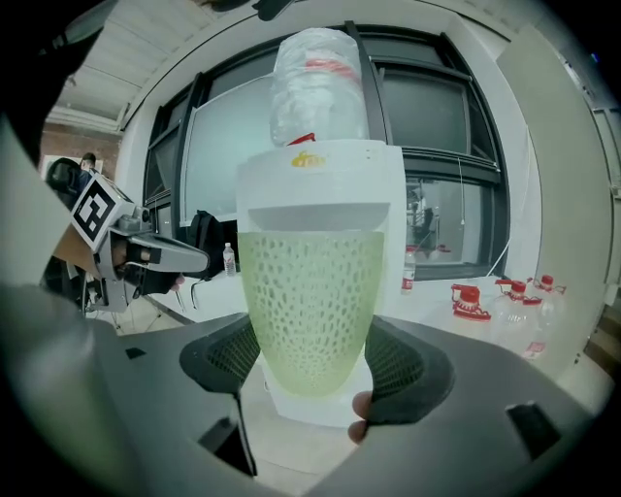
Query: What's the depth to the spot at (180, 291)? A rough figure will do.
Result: 80 centimetres
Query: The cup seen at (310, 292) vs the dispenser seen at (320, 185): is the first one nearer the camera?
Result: yep
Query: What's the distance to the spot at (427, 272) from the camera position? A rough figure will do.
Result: 76 centimetres
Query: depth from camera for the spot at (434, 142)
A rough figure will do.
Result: 69 centimetres
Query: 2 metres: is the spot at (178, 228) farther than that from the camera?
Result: nope
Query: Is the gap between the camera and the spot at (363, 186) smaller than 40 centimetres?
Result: yep
